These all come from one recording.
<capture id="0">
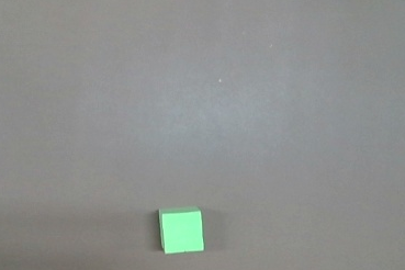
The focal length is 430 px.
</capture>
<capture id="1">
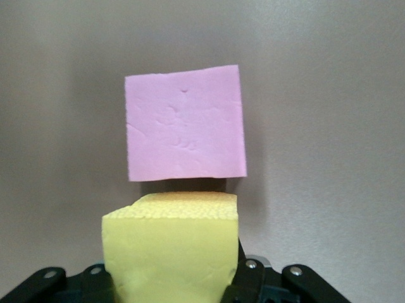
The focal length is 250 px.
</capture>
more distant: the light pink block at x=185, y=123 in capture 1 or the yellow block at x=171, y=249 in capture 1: the light pink block
